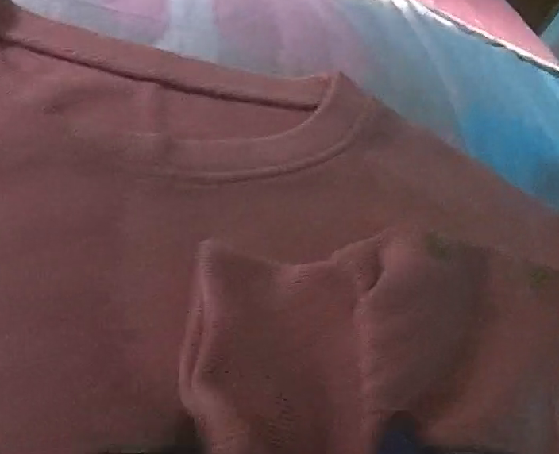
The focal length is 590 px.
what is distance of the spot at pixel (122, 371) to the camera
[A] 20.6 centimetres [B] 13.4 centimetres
[B] 13.4 centimetres
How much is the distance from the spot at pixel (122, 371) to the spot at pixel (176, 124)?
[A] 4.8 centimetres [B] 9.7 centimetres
[B] 9.7 centimetres
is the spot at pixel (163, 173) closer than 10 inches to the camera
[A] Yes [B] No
[A] Yes
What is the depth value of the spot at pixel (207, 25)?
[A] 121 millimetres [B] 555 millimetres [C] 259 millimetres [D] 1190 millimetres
[C] 259 millimetres
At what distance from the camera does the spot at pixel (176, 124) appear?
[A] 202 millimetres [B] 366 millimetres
[A] 202 millimetres
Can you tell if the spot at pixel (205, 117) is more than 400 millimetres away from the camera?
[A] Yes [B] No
[B] No
